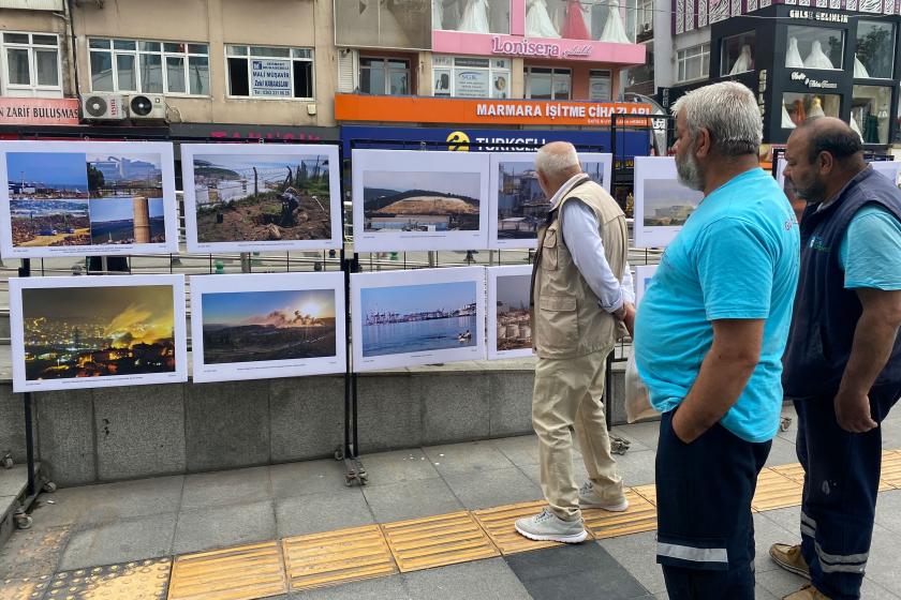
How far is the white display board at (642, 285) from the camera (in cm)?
485.9
